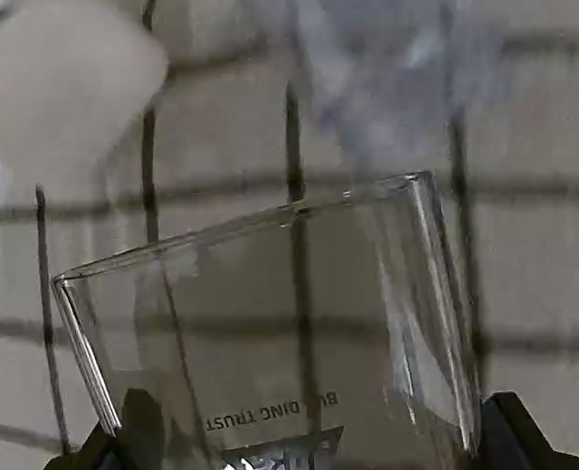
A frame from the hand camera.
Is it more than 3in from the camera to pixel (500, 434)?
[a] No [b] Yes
b

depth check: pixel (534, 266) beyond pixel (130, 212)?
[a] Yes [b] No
b

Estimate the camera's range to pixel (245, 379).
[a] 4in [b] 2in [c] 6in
a

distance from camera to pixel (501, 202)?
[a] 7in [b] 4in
a

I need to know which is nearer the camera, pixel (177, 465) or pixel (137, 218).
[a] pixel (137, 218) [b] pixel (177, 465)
b

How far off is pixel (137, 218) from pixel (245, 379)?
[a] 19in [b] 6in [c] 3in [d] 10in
b

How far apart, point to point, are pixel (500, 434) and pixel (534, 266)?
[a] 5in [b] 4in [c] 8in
b

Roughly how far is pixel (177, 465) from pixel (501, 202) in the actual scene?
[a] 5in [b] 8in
a

